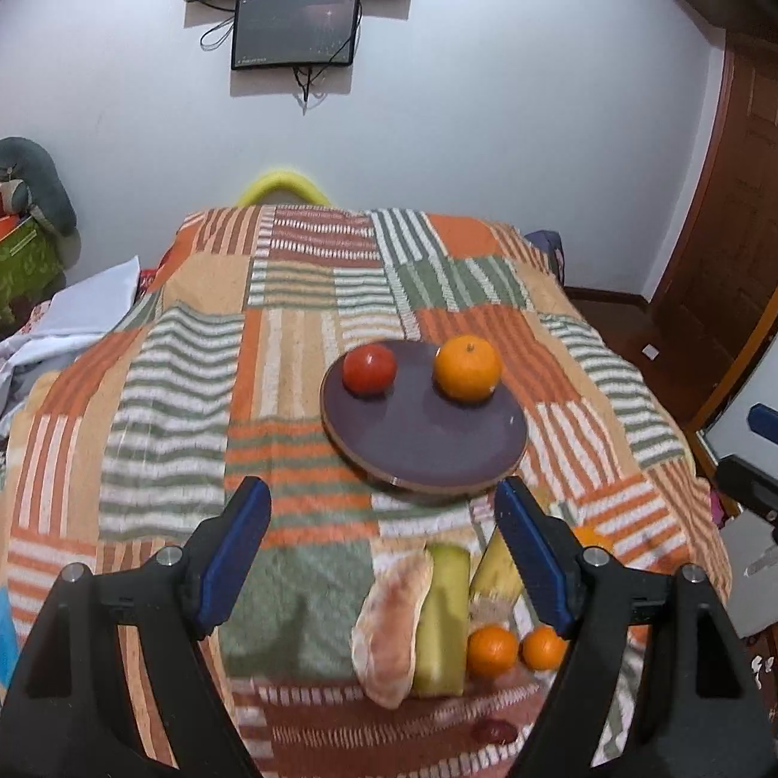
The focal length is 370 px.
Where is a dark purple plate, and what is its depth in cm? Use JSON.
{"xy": [414, 438], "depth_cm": 32.2}
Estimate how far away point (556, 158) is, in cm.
123.7
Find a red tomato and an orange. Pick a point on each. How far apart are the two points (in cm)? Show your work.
Red tomato: pixel (368, 365), depth ~ 32.8 cm
Orange: pixel (467, 365), depth ~ 33.7 cm
Difference across the image ~ 9.2 cm
Depth difference = 33.7 - 32.8 = 0.9 cm
Total distance = sqrt(difference across the image**2 + depth difference**2) = sqrt(9.2**2 + 0.9**2) = 9.2 cm
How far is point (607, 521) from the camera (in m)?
0.280
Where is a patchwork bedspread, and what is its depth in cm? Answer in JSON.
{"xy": [135, 444], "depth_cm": 26.2}
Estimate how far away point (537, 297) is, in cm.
54.4
